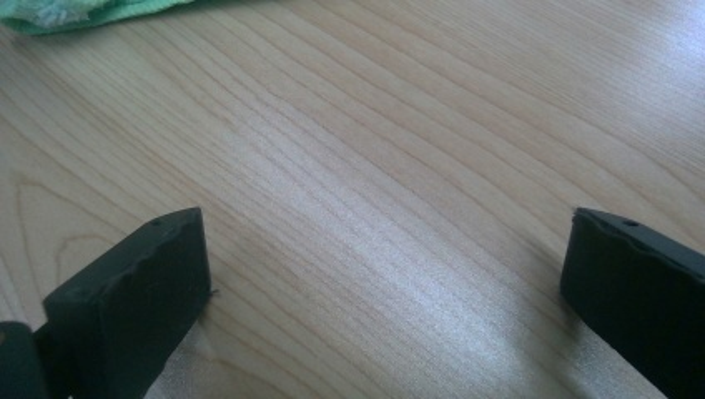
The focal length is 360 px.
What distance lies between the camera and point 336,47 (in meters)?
0.14

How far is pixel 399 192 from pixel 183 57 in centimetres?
9.6

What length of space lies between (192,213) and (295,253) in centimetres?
3.3

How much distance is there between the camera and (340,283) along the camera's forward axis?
0.10 metres

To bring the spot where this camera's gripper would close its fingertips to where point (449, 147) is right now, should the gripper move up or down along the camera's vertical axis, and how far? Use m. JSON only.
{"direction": "up", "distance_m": 0.023}

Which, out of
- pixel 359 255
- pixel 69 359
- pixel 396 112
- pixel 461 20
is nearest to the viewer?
pixel 69 359

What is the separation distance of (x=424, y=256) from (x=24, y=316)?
0.11 metres

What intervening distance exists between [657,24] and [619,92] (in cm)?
4.4

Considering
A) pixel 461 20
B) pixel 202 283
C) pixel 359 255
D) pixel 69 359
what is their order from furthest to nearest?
pixel 461 20 → pixel 359 255 → pixel 202 283 → pixel 69 359

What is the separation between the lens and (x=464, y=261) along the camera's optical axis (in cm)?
10.0

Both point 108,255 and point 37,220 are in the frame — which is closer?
point 108,255

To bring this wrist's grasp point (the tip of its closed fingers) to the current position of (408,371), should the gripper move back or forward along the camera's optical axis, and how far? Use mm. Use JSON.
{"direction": "back", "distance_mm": 24}

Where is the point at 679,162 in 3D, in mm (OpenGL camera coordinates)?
(103, 12, -113)

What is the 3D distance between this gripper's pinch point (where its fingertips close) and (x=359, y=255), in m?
0.02

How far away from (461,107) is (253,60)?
77 mm

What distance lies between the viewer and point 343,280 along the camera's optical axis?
3.86 inches

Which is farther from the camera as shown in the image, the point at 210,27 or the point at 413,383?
the point at 210,27

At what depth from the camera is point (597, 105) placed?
0.405 ft

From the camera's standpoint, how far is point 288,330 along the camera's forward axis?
93 mm

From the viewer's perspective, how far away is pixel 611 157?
114 mm

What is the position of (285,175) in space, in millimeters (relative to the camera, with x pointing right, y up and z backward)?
(-21, 7, -112)

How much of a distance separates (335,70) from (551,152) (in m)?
0.08

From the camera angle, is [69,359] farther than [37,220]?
No

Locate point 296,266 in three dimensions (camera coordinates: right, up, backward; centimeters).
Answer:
(-1.5, -1.9, -10.0)

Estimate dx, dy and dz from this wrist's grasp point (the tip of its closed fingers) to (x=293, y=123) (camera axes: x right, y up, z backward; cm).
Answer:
(-2.8, 3.2, -0.8)

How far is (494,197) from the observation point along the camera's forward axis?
10.8 cm

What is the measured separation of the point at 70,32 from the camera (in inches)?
5.54
